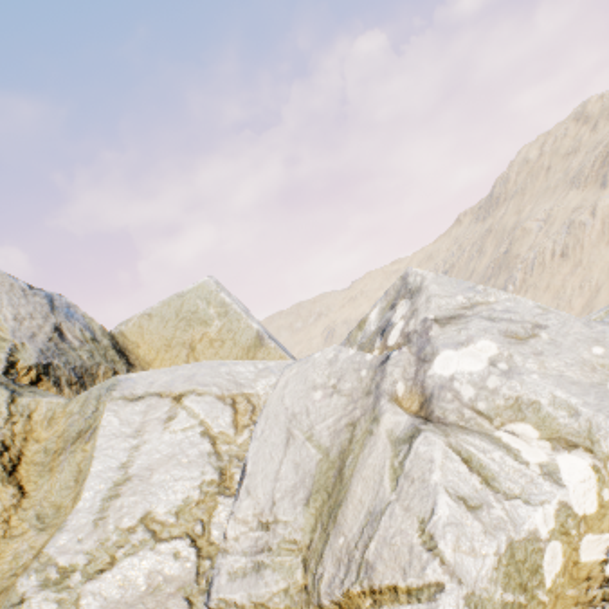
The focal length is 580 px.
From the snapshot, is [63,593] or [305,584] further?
[63,593]

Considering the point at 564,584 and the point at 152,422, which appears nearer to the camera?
the point at 564,584

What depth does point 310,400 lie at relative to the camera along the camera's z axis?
6.85 metres

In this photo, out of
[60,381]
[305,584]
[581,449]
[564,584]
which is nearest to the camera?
[564,584]

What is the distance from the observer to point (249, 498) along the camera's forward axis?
6.61 metres

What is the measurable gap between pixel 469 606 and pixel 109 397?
7.61 meters

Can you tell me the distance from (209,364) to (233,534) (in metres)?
4.16

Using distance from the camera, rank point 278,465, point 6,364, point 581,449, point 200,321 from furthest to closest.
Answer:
point 200,321, point 6,364, point 278,465, point 581,449

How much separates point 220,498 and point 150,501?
973 millimetres

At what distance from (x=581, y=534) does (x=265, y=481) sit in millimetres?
3566

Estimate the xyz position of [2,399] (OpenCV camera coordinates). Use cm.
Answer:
(-488, 166, 1031)

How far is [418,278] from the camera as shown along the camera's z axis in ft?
23.7

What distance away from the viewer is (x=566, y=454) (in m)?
4.58

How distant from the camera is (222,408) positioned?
9701mm

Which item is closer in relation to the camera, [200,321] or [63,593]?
[63,593]

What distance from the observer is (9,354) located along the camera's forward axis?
458 inches

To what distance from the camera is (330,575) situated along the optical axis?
4.97 metres

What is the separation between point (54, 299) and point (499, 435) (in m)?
12.1

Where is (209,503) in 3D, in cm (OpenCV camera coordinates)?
(-134, 295, 842)

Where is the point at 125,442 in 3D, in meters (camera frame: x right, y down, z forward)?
(-2.69, 2.19, 9.23)

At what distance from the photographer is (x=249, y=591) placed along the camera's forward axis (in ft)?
19.4

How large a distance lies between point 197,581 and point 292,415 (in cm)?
289

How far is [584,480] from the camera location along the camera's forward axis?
429 cm
